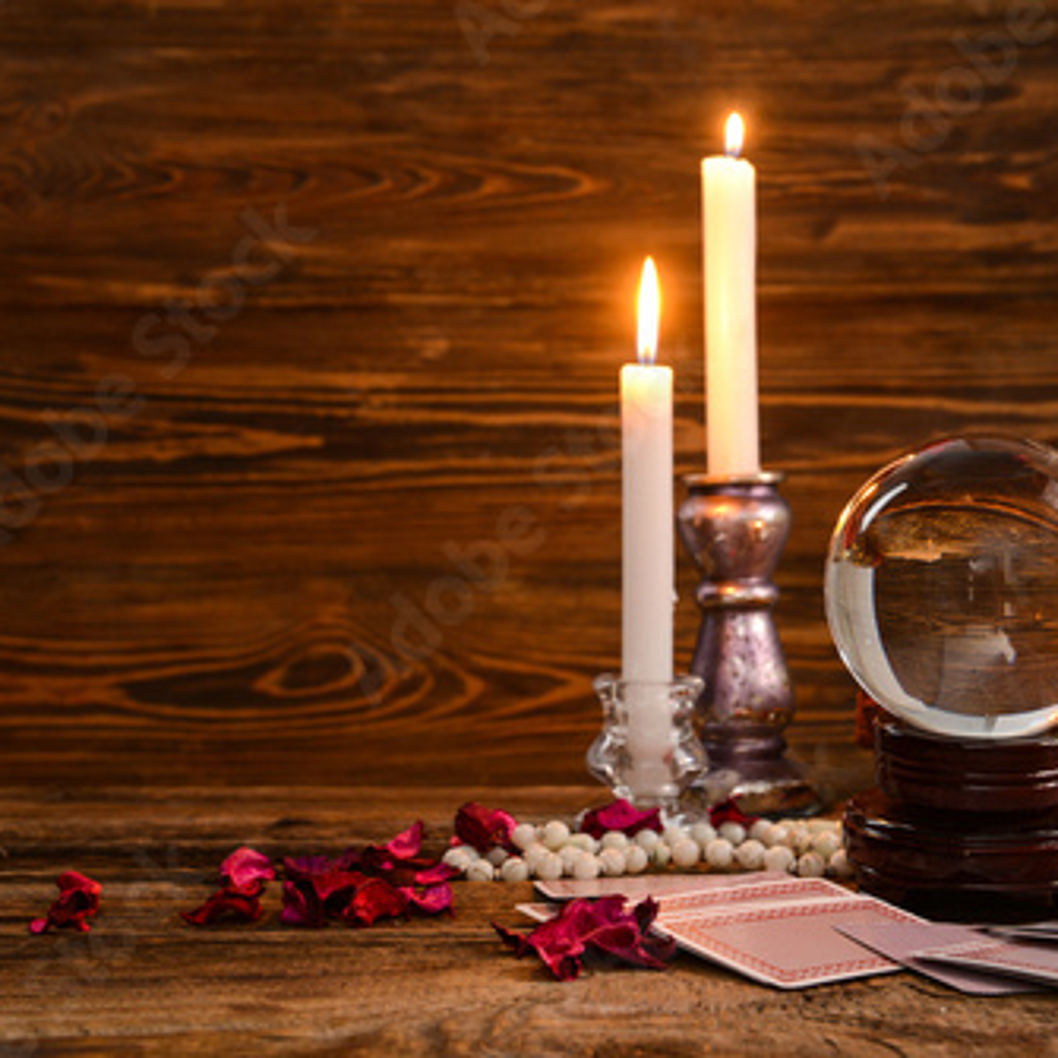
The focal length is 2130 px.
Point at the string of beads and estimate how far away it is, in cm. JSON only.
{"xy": [661, 851], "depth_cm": 73.3}
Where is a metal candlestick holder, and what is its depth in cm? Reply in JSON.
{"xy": [743, 642], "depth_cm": 80.2}
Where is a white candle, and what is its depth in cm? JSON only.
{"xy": [649, 500], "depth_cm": 75.5}
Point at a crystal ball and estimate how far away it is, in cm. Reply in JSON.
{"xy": [983, 589], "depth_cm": 66.0}
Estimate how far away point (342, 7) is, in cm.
104.3
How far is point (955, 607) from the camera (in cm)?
66.3
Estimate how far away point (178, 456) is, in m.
1.067
